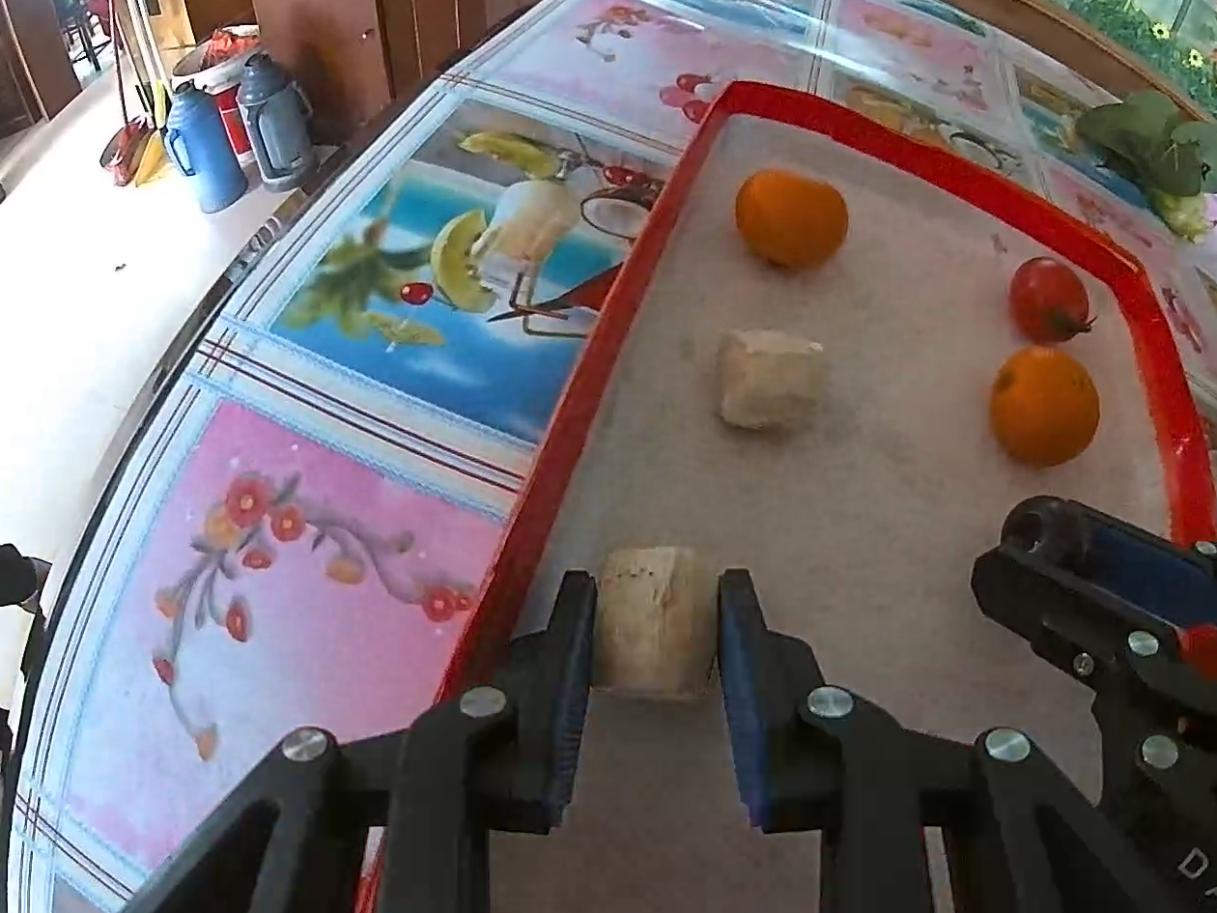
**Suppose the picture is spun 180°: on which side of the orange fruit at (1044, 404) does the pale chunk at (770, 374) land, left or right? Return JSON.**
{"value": "right"}

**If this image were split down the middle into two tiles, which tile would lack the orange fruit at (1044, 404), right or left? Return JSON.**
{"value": "left"}

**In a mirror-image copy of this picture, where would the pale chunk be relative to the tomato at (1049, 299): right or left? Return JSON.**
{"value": "right"}

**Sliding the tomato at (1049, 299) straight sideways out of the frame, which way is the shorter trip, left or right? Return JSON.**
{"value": "right"}

